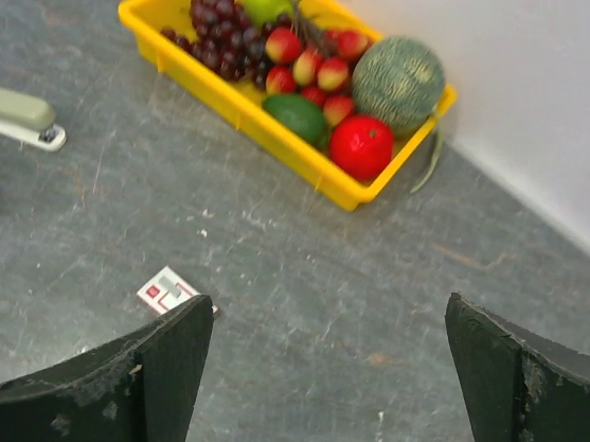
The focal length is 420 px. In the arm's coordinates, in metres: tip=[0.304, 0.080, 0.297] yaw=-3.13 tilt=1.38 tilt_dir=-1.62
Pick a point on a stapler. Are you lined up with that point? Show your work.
Stapler: pixel (25, 117)
Going straight down, the gripper lands at: (247, 411)
Offset right in the image ≈ -0.242 m
Offset up in the image ≈ 0.258 m
Image right, in the arm's axes = (cos(yaw), sin(yaw)) = (cos(-3.13), sin(-3.13)) = (-1.000, -0.012)
Image up, in the arm's axes = (-sin(yaw), cos(yaw)) = (0.012, -1.000)
Move = offset right · image right + offset up · image up = -0.242 · (-1.000, -0.012) + 0.258 · (0.012, -1.000) = (0.245, -0.255) m
Target = tip + move = (0.304, 0.080) + (0.245, -0.255) = (0.549, -0.175) m
Distance to move = √(0.245² + (-0.255)²) = 0.354 m
Lined up (within 0.02 m)? 0.354 ≥ 0.02, so no
